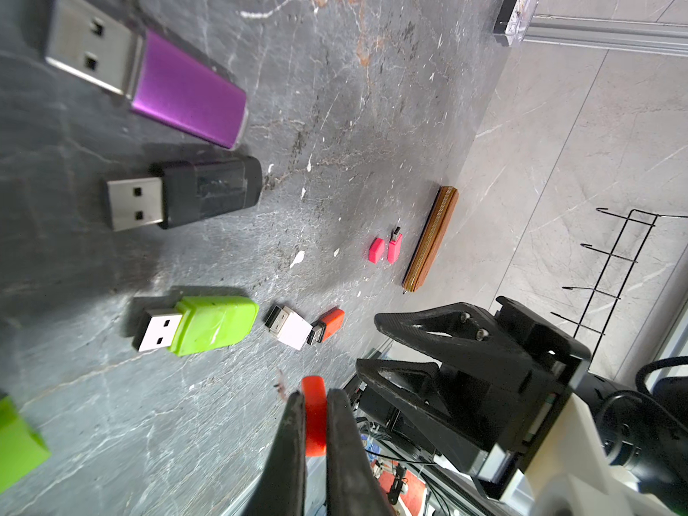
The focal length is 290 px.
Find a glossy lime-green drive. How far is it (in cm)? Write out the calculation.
Pixel: (219, 317)
Edge pixels: (214, 296), (214, 348)
Span in the image = 348 - 296 = 52 px
True span: about 2.0 cm
Distance = focal length * true span / span in the image = 290 * 2.0 / 52 = 11.2 cm
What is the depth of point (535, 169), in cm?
68.4
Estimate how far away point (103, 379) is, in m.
0.089
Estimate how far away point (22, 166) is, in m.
0.057
